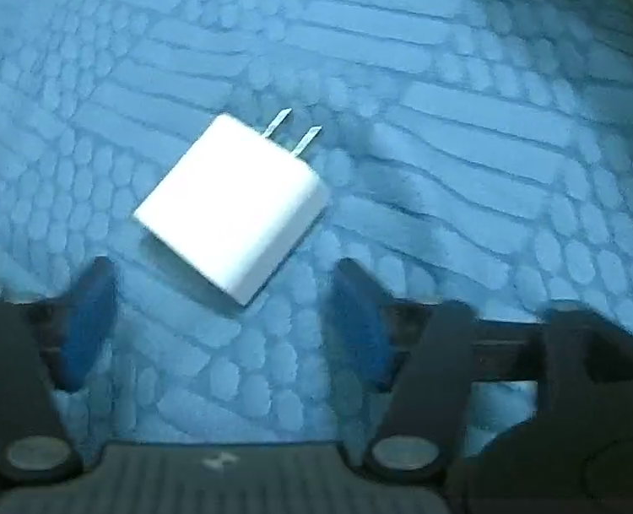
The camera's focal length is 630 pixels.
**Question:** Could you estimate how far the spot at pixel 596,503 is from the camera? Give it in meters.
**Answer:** about 0.055 meters

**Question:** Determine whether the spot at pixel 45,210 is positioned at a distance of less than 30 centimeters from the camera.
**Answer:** yep

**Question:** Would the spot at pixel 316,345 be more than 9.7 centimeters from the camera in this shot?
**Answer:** yep

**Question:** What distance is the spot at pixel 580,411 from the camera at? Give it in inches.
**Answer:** about 2.7 inches

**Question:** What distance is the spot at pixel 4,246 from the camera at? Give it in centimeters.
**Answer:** about 25.2 centimeters

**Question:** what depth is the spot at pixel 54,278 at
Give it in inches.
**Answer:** about 9.5 inches

